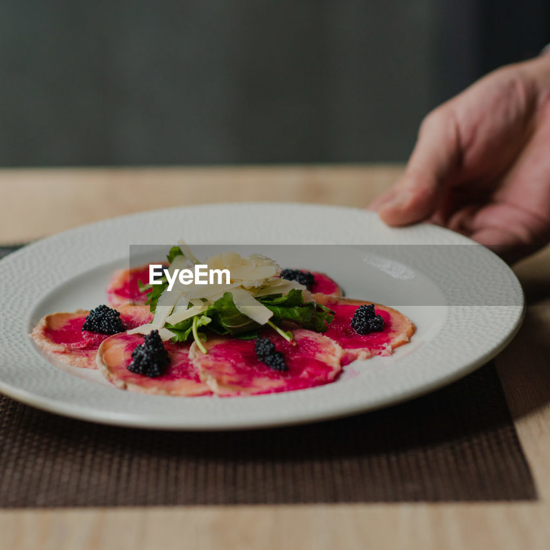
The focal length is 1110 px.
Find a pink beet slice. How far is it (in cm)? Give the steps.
Position in the image: (259, 376)
Endpoints: (198, 369), (340, 358)
Size in pixels = √((340 - 198)² + (369 - 358)²) = 142 px
Real size ≈ 6.5 cm
Depth = focal length × real size / size in pixels = 1110 × 6.5 / 142 = 50.8 cm
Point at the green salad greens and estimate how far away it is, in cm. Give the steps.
Position in the image: (238, 321)
Endpoints: (151, 308), (332, 319)
Size in pixels = √((332 - 151)² + (319 - 308)²) = 181 px
Real size ≈ 8.8 cm
Depth = focal length × real size / size in pixels = 1110 × 8.8 / 181 = 54.0 cm
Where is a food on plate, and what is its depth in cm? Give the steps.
Position in the image: (223, 326)
Endpoints: (35, 330), (414, 326)
Size in pixels = √((414 - 35)² + (330 - 326)²) = 379 px
Real size ≈ 18.3 cm
Depth = focal length × real size / size in pixels = 1110 × 18.3 / 379 = 53.6 cm
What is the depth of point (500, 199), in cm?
77.9
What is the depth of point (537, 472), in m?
0.464
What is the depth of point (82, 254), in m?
0.661
